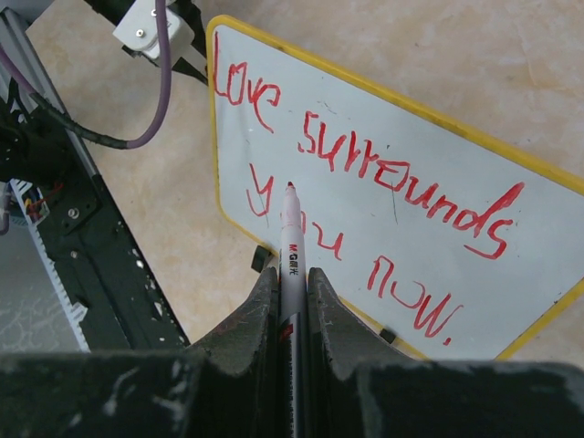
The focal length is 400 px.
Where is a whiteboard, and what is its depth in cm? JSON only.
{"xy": [463, 237], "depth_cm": 25.2}
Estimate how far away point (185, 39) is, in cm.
33.0
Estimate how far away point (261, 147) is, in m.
0.327
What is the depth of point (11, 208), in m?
0.559
